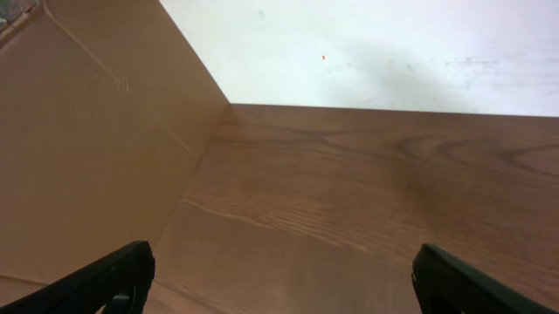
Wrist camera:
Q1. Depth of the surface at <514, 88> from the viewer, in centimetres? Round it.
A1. 54 cm

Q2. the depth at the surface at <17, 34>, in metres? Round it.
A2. 0.45 m

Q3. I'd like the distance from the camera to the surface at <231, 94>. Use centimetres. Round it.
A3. 89 cm

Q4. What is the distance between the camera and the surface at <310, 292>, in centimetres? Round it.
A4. 54 cm

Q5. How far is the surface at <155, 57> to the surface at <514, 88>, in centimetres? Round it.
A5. 76 cm

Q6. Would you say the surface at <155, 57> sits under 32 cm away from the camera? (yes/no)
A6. no

